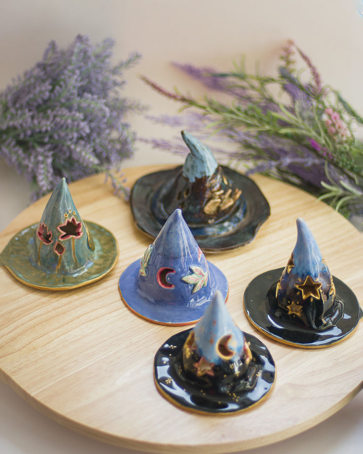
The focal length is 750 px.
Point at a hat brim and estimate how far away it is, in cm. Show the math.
Location: (201, 236)
Edges: (130, 200), (265, 220)
Apparent size = sqrt((265 - 130)^2 + (220 - 200)^2) = 136 px
True size: about 14.5 cm
Depth = focal length * true size / apparent size = 750 * 14.5 / 136 = 80.0 cm
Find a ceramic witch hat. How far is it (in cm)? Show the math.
Location: (201, 200)
Edges: (134, 185), (268, 215)
Apparent size = sqrt((268 - 134)^2 + (215 - 185)^2) = 137 px
True size: about 14.2 cm
Depth = focal length * true size / apparent size = 750 * 14.2 / 137 = 77.7 cm
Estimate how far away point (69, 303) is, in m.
0.69
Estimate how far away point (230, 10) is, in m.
0.99
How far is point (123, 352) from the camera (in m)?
0.65
